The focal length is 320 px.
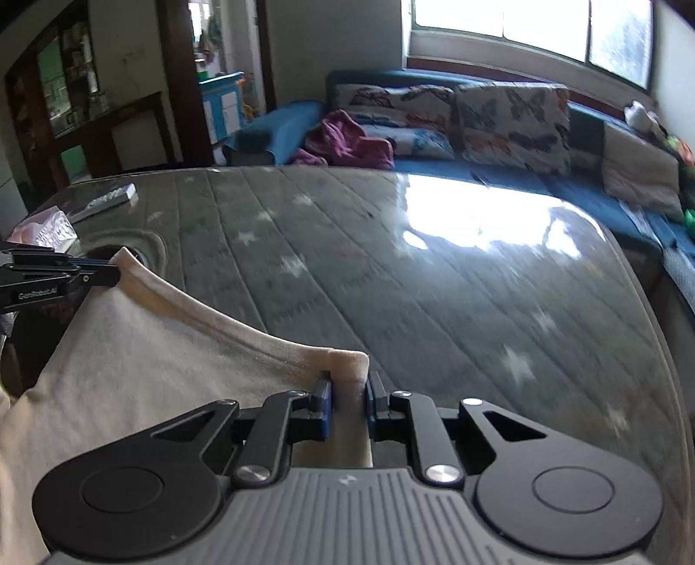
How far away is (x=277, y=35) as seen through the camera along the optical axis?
52.74 inches

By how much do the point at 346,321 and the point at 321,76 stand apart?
181.3cm

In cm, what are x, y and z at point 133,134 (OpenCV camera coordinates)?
(-171.0, -132.9, 185.6)

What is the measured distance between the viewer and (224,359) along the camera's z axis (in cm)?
17.7

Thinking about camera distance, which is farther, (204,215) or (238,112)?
(238,112)

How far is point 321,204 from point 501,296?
0.706ft

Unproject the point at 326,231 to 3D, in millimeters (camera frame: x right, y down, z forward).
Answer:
(-22, -68, 306)

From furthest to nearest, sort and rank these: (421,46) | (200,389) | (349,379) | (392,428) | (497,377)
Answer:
(421,46), (497,377), (200,389), (349,379), (392,428)

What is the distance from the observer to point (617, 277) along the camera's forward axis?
0.810 ft

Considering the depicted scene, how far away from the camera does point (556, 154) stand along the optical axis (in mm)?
1226

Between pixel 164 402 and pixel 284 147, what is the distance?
118.4 centimetres

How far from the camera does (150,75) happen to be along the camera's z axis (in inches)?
61.30

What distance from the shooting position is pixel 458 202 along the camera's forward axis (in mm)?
346

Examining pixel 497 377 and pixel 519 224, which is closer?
pixel 497 377

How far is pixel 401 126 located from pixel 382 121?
9.4cm

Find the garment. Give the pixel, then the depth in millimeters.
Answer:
(143,361), 175 millimeters

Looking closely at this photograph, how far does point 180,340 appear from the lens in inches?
7.34

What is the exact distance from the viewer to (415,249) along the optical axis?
0.923ft
